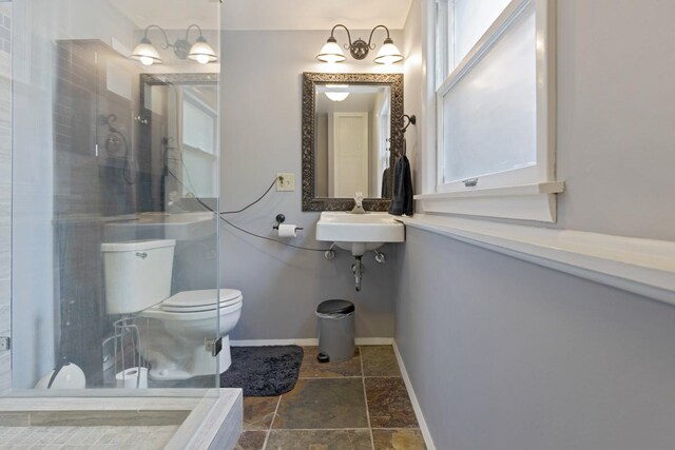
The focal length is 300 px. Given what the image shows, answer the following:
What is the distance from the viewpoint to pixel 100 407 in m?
1.09

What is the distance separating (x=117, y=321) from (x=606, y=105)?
1.92 meters

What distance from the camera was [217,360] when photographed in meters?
1.42

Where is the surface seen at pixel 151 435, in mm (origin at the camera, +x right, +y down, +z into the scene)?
(-636, 721, 1023)

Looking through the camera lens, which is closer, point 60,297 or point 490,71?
point 490,71

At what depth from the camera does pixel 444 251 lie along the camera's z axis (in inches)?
40.5

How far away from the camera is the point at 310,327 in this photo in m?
2.09

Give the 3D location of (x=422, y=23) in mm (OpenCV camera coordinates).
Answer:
(409, -969, 1441)

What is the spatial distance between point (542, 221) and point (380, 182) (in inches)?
60.6

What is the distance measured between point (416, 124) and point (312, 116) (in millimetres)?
733

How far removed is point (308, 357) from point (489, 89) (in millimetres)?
1734

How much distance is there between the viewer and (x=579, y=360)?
441 millimetres

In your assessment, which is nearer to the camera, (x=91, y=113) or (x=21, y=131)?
(x=21, y=131)

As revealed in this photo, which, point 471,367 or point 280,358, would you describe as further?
point 280,358

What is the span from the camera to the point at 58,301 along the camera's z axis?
1369 millimetres

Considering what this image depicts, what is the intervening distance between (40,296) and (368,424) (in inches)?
60.7

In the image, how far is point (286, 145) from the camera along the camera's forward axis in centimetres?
204

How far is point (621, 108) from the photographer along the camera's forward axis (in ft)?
1.28

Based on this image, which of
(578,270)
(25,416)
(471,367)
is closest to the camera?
(578,270)

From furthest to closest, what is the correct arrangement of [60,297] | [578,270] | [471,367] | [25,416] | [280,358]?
[280,358], [60,297], [25,416], [471,367], [578,270]

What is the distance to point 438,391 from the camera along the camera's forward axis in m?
1.09

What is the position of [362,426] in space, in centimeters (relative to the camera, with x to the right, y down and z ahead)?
(11, 88, 132)

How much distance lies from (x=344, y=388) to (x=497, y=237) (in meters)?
1.29
